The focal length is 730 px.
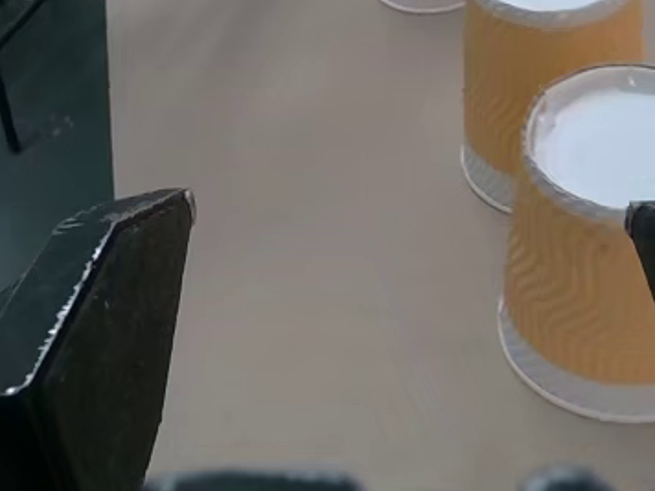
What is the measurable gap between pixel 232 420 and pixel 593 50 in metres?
0.16

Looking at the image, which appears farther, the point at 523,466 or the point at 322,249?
the point at 322,249

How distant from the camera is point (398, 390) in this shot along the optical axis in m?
0.23

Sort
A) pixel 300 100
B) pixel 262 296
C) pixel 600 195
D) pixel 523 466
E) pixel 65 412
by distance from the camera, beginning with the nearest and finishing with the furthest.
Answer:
pixel 65 412 → pixel 600 195 → pixel 523 466 → pixel 262 296 → pixel 300 100

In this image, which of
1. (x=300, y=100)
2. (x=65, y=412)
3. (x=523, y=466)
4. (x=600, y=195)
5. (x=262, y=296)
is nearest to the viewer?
(x=65, y=412)

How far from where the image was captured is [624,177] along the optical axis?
0.16 m

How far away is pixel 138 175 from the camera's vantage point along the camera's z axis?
32.2 centimetres

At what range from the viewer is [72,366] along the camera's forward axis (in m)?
0.07

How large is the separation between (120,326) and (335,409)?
0.17m

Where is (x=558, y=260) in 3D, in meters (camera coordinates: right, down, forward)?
(0.057, 0.003, 0.180)

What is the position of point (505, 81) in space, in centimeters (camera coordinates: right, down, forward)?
(5.8, -5.3, 23.1)

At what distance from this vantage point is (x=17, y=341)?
0.06 m

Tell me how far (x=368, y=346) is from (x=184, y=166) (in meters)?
0.13

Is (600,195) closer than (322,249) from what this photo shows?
Yes

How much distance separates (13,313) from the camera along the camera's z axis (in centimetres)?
6.6

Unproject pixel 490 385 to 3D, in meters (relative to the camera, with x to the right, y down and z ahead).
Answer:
(0.050, 0.043, 0.228)

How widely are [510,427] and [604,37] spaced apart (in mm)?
120

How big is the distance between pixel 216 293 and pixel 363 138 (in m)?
0.09

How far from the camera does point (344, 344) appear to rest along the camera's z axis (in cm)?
24.7

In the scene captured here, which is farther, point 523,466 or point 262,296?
point 262,296

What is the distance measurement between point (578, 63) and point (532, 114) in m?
0.05

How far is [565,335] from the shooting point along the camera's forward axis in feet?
0.64

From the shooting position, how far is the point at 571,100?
176 millimetres
